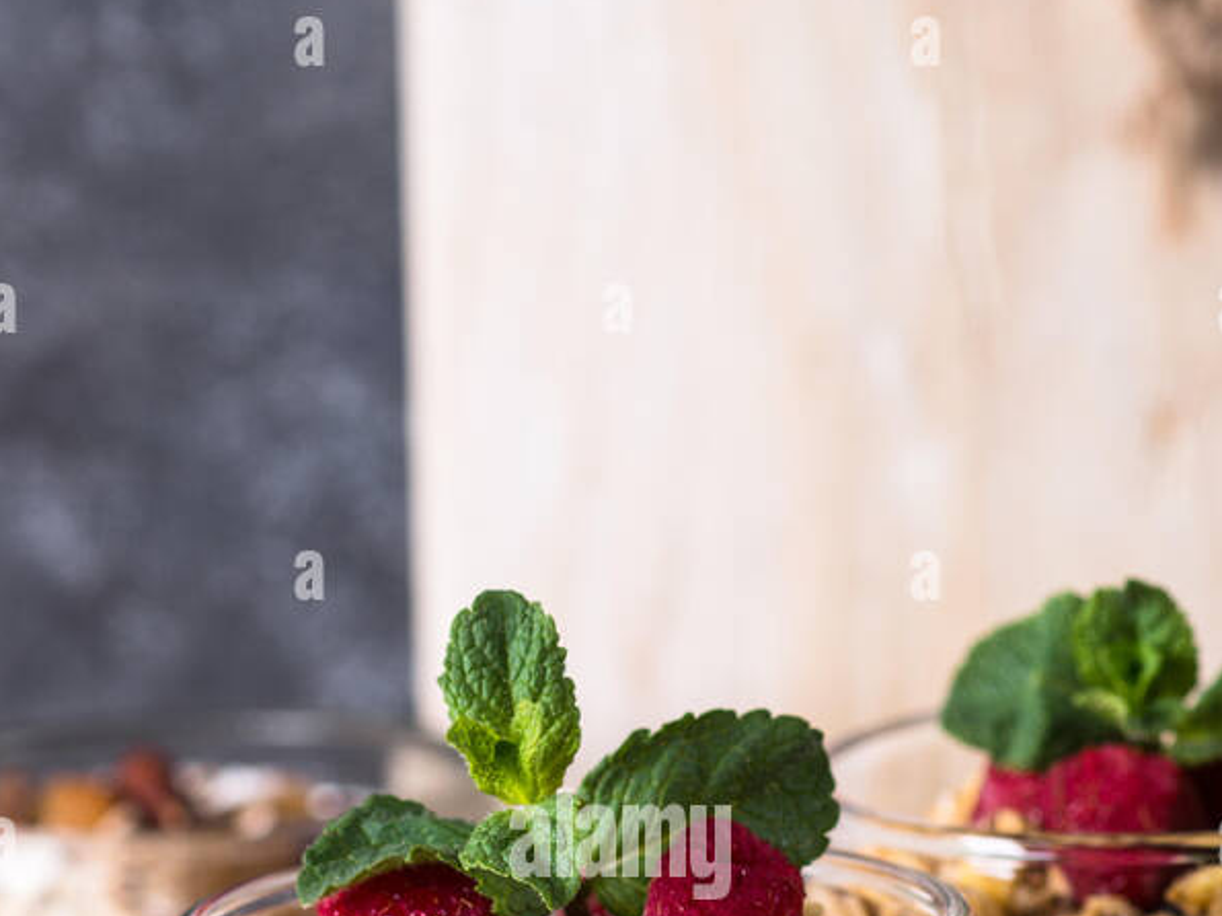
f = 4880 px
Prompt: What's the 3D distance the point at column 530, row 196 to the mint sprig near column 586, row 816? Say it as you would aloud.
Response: Twenty-three centimetres

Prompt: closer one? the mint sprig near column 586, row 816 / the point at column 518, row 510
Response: The mint sprig near column 586, row 816

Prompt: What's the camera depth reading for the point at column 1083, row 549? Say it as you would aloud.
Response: Seventy centimetres

